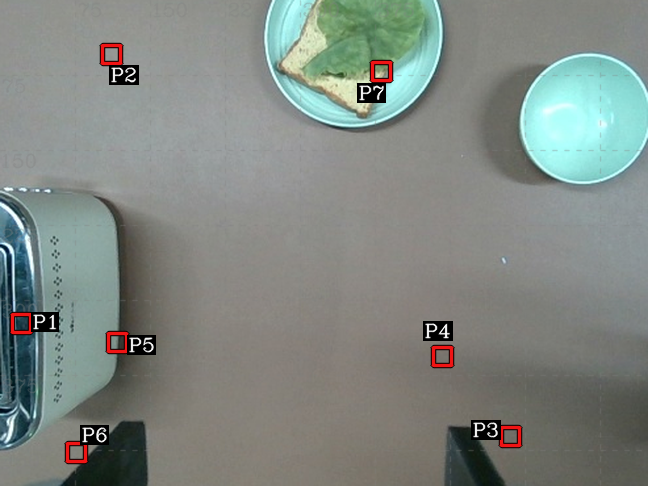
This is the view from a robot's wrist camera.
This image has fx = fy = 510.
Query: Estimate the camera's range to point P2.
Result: 0.619 meters
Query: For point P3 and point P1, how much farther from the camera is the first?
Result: 0.153 meters
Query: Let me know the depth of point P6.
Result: 0.660 meters
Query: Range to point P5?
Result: 0.637 meters
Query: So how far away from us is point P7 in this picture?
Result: 0.576 meters
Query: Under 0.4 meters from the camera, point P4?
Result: no
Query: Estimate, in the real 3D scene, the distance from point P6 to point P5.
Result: 0.167 meters
